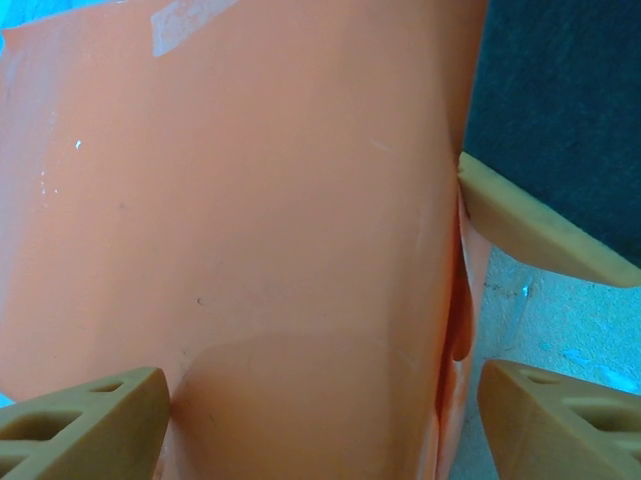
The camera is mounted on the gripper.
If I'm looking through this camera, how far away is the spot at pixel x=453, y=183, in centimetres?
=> 7.8
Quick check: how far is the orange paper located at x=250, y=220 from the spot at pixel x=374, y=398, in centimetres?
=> 4.9
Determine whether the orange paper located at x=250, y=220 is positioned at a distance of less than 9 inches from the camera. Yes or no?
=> yes
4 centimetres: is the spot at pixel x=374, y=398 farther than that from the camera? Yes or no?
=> yes
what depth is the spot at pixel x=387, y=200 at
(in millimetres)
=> 83
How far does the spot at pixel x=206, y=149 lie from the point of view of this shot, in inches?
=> 4.1
